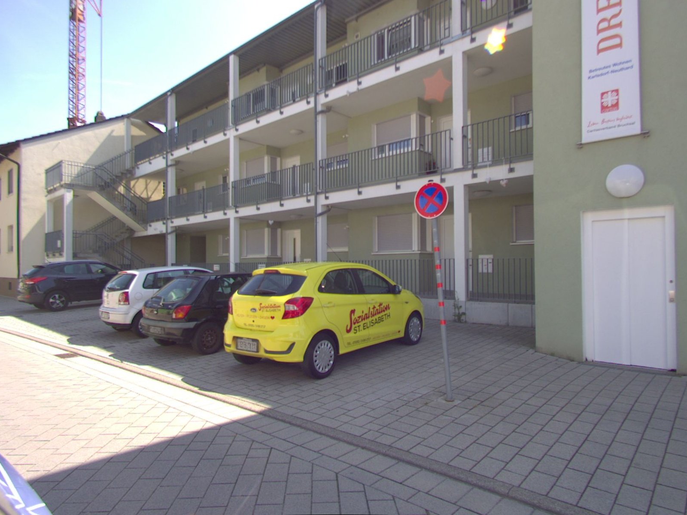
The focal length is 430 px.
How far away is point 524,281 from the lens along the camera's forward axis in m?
11.3

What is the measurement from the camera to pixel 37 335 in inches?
413

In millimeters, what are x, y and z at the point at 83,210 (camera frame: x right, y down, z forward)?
(-13440, -2352, 22125)

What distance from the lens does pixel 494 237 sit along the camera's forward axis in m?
11.8

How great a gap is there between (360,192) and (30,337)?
29.2 feet

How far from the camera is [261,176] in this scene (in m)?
18.0

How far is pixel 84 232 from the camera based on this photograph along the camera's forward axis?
2214 centimetres

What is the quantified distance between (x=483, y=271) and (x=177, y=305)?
27.1 ft

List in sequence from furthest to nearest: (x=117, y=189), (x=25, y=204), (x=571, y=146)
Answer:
(x=117, y=189), (x=25, y=204), (x=571, y=146)

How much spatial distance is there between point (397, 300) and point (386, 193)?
4.83 m

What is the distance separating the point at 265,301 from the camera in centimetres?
567

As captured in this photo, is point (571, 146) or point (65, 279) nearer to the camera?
point (571, 146)

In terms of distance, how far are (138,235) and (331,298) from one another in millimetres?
19008

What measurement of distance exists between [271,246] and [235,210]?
243 cm

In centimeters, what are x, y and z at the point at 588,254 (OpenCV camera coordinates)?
(373, -4, 654)

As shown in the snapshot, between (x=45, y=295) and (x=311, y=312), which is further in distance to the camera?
(x=45, y=295)

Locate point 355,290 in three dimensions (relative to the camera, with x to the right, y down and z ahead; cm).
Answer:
(19, 50, 669)

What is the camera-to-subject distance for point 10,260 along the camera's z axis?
21.6m

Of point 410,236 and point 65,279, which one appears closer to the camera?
point 410,236

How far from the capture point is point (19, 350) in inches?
340

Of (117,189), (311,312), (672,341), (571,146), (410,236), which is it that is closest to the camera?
(311,312)

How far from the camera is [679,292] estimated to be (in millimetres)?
5866

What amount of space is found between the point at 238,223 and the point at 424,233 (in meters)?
7.32
